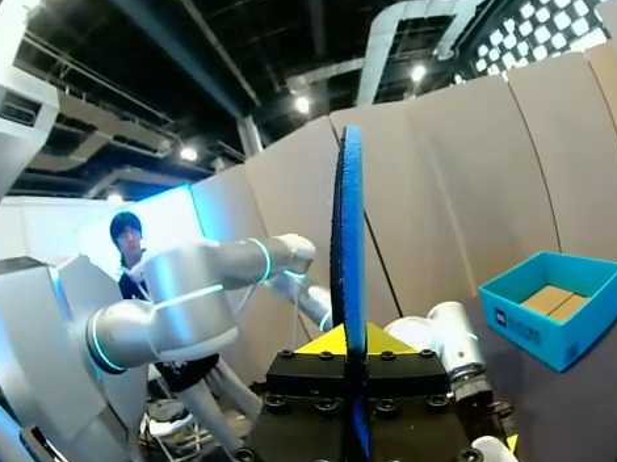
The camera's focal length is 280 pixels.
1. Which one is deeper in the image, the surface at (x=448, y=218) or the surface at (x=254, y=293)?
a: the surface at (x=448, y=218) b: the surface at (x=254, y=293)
b
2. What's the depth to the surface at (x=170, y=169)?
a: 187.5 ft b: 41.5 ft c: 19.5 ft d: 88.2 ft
c
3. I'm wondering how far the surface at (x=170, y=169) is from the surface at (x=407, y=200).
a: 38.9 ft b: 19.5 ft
b
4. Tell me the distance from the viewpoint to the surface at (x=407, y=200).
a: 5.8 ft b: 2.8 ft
a
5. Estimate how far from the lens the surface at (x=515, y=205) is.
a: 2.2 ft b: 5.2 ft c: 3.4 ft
b
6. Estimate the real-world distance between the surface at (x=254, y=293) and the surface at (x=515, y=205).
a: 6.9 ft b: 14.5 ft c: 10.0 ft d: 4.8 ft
a
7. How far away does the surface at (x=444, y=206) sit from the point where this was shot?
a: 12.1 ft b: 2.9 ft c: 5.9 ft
c
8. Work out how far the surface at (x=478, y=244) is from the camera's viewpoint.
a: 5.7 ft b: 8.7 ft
a
